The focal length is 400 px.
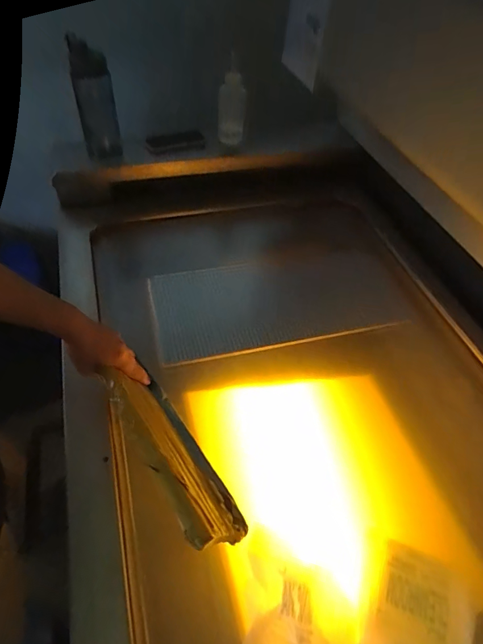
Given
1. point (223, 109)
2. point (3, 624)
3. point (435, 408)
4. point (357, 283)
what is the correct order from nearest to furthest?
point (3, 624), point (435, 408), point (357, 283), point (223, 109)

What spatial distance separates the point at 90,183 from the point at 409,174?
0.828m

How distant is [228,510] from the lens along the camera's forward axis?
578 mm

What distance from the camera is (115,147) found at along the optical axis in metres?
1.052

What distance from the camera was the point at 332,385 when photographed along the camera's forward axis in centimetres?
100.3

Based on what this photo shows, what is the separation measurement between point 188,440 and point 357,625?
0.390 m

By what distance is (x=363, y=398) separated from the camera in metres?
0.970

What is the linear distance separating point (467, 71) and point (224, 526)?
0.647 m

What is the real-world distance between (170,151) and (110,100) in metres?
0.183

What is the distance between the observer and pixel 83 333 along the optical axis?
622 mm

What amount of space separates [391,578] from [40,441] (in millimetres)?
636

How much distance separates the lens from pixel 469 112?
572mm

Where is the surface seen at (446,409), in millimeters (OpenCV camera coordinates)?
(448, 192, 872)

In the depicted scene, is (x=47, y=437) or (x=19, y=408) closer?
(x=47, y=437)

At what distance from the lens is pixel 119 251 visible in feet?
3.557

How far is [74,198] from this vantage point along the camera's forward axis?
1.051m

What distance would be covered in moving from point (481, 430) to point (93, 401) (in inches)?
31.95

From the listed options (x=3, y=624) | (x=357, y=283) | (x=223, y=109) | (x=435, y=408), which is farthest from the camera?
(x=223, y=109)

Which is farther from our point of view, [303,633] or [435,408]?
[435,408]

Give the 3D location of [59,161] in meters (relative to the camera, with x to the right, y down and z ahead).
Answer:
(-0.469, -0.413, 1.026)

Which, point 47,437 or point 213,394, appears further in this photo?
point 213,394

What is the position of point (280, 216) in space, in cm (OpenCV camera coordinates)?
(10.8, -29.1, 110.1)

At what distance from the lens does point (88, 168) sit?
3.390 feet
